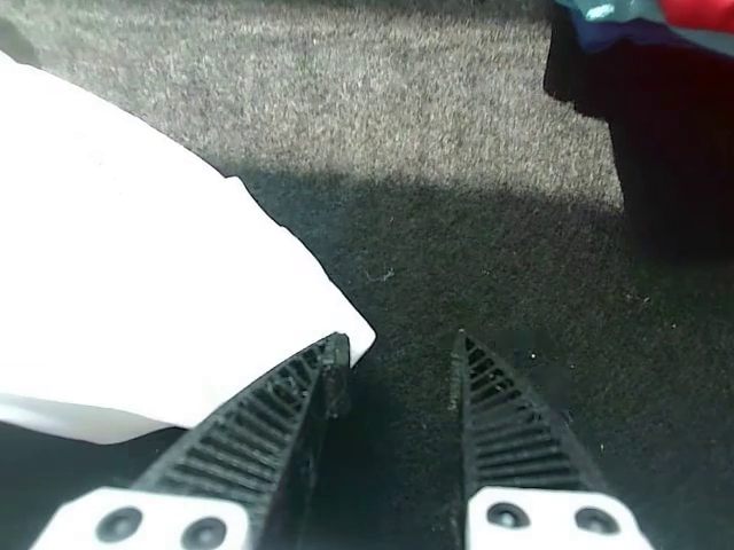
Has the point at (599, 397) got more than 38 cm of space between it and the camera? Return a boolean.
False
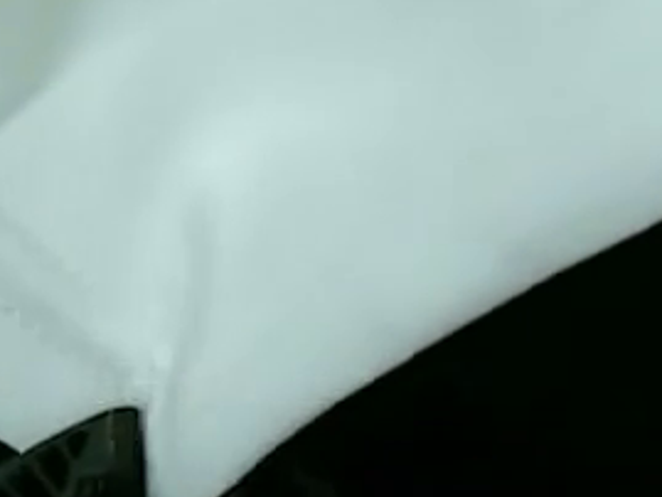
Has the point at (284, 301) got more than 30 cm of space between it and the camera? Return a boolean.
False
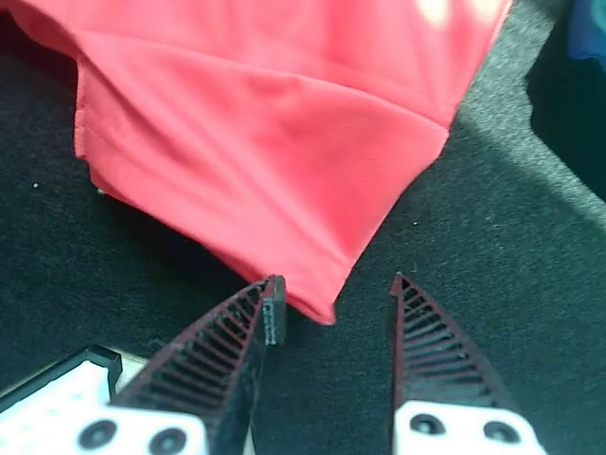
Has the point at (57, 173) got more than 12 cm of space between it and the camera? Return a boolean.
True
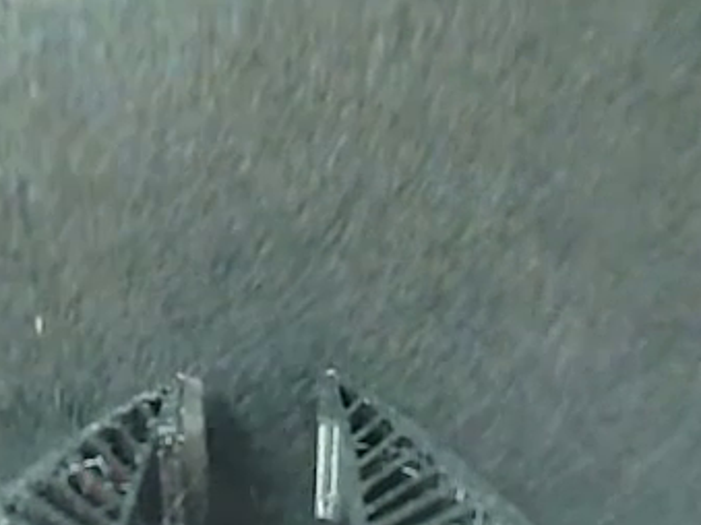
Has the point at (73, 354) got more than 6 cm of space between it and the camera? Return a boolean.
True
